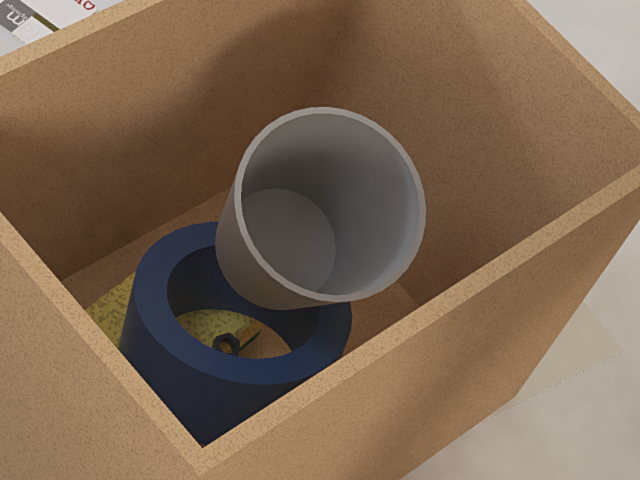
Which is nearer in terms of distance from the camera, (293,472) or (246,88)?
(293,472)

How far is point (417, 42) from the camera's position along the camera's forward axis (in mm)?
964

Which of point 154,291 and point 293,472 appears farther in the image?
point 154,291

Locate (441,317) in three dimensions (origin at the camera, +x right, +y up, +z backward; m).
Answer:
(0.050, -0.032, -0.783)

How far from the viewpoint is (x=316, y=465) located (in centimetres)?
83.0

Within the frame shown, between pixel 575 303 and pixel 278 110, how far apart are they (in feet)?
0.65

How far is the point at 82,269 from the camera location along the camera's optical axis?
101.1 centimetres

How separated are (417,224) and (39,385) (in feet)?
0.64

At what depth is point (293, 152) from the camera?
897 mm

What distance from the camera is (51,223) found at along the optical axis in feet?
3.08

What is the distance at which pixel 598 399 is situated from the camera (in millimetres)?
1062

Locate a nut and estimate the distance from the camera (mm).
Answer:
[228,340], 967 mm

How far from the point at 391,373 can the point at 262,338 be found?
22.9cm

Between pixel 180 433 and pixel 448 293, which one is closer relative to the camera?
pixel 180 433

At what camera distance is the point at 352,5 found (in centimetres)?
98.9

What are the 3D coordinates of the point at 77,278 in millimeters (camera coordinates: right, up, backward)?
(-129, -20, -1006)

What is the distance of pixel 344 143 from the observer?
886 mm

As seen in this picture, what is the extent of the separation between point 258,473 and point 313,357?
0.14 m
